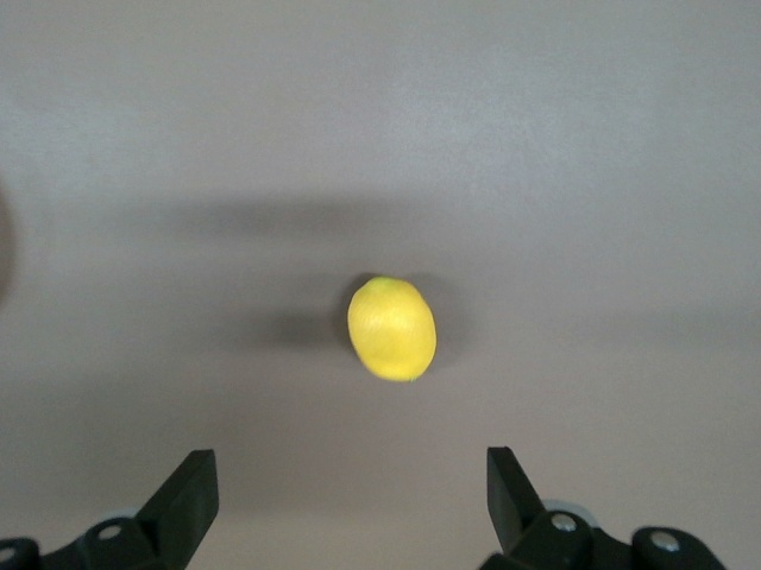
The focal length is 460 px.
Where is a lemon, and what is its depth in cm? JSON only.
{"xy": [392, 327], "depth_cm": 31.3}
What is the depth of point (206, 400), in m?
0.377
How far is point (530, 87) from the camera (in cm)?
32.1
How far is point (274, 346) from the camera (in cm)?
36.6
